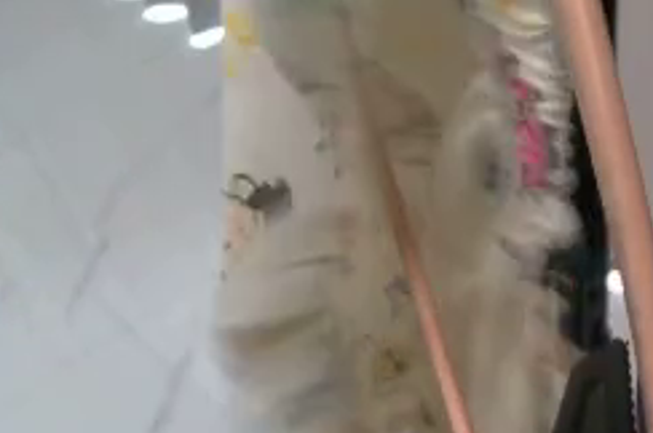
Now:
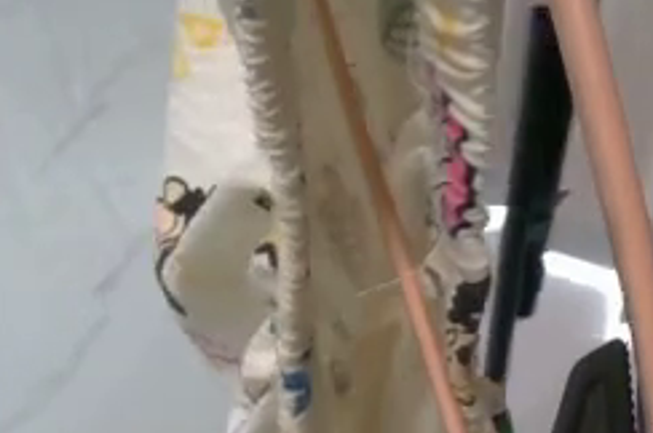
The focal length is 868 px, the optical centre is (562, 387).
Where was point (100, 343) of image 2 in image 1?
out of view
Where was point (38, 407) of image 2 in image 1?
out of view
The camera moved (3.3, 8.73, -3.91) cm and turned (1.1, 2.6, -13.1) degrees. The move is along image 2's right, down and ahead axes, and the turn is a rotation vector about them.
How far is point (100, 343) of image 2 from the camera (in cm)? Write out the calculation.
Same point in image 1: out of view, so can't triangulate
Estimated depth ≈ 127.7 cm
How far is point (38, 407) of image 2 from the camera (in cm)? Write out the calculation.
Same point in image 1: out of view, so can't triangulate
Estimated depth ≈ 118.8 cm
